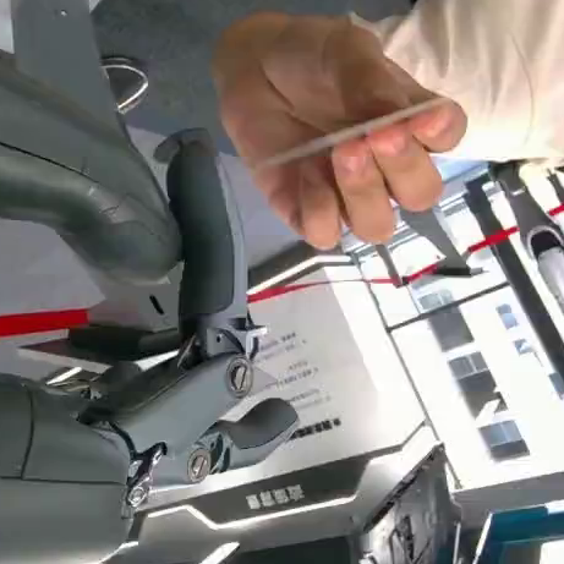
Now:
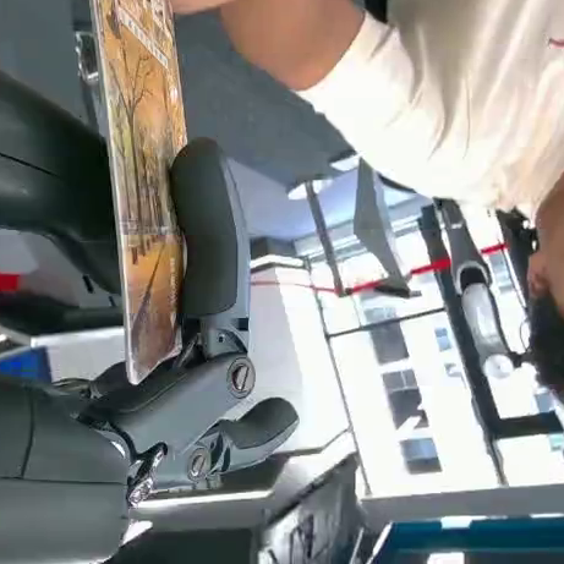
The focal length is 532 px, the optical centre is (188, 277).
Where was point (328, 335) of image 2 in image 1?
[389, 328]
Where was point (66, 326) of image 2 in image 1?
[138, 352]
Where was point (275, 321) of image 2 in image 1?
[332, 321]
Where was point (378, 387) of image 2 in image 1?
[446, 374]
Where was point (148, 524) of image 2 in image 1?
[235, 544]
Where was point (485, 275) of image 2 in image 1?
[558, 238]
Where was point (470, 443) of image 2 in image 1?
[556, 421]
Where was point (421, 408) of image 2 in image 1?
[497, 390]
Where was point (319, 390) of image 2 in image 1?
[389, 385]
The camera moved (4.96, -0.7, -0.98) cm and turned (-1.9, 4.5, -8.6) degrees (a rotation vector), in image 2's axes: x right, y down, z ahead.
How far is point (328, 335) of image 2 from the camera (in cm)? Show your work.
Match in image 1: (389, 328)
Lens distortion: small
Without the rotation = (389, 328) rotated by (1.9, -4.5, 8.6) degrees = (334, 335)
Shift in x = 334 - 328 = 6 px, too small to triangulate
Depth by eye: about 521.5 cm
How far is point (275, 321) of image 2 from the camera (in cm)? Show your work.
Match in image 1: (332, 321)
Lens distortion: small
Without the rotation = (332, 321) rotated by (1.9, -4.5, 8.6) degrees = (281, 320)
Shift in x = 281 - 275 = 6 px, too small to triangulate
Depth by eye: about 487.8 cm
